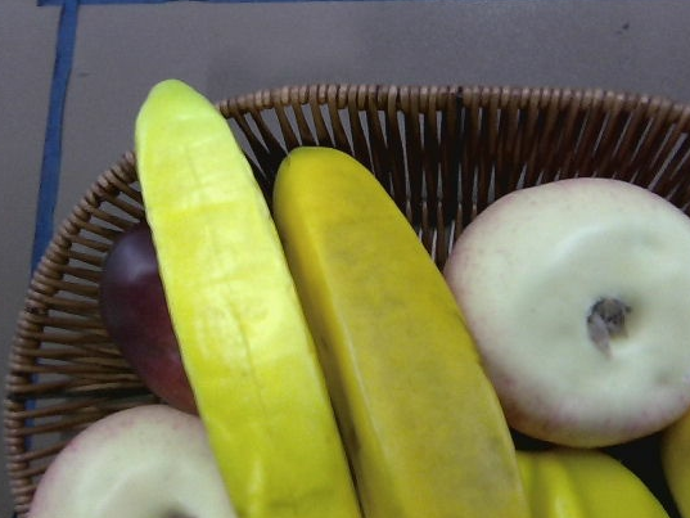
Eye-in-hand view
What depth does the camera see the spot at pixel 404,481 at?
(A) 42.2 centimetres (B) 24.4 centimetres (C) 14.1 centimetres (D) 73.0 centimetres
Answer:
C
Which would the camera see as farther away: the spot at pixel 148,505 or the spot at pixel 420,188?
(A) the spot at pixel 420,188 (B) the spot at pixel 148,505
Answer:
A
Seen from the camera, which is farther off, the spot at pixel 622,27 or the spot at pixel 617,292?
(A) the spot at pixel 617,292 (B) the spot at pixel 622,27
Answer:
B
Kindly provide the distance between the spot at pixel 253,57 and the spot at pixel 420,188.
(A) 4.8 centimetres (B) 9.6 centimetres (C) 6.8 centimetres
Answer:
B
